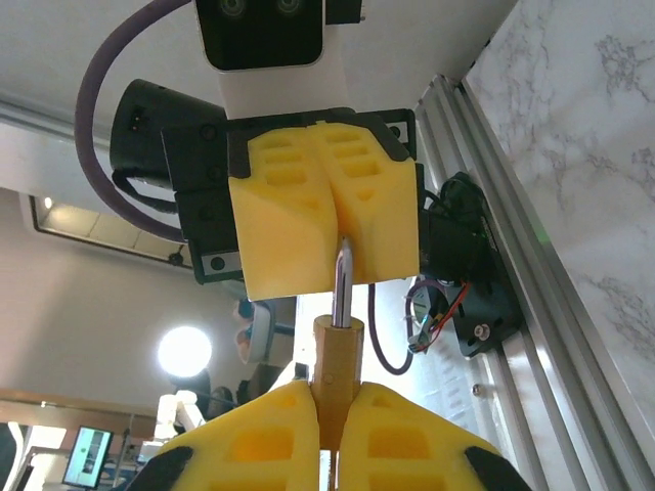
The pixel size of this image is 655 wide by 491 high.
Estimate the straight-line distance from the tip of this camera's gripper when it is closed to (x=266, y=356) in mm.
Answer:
1764

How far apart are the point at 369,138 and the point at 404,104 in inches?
21.60

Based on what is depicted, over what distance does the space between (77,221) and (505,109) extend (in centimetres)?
348.9

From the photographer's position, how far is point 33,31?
0.540 m

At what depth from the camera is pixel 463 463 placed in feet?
0.194

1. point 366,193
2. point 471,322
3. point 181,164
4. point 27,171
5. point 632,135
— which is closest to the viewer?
point 366,193

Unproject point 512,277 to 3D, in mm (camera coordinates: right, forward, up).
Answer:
(160, 348, -25)

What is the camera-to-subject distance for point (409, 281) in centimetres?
51.8

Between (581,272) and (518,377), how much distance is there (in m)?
0.094

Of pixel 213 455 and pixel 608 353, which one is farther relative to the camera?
pixel 608 353

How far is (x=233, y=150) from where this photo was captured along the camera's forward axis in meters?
0.117

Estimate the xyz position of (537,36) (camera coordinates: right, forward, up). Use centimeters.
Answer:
(21.0, 39.8, 21.2)

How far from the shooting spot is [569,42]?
355 millimetres

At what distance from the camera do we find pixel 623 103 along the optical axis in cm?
28.9

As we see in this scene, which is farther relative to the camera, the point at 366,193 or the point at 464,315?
the point at 464,315

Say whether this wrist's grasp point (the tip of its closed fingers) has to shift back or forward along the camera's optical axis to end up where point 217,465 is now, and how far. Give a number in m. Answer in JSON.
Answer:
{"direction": "back", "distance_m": 0.034}

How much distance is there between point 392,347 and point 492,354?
0.179 meters

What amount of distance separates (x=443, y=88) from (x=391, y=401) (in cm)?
56.7

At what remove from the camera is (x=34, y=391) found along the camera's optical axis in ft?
8.387

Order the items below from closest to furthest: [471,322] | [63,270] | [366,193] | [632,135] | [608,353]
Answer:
[366,193] < [608,353] < [632,135] < [471,322] < [63,270]

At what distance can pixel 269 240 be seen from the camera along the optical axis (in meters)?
0.097

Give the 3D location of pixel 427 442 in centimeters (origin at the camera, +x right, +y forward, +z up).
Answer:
(1.7, 6.6, -3.2)

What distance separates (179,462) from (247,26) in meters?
0.127

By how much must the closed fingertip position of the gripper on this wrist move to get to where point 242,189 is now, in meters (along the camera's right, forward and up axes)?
(-0.022, 0.006, 0.051)

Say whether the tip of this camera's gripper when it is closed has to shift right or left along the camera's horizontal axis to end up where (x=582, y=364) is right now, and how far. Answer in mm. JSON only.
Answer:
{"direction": "right", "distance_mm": 171}

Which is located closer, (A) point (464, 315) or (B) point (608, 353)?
(B) point (608, 353)

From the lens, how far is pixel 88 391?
2675 mm
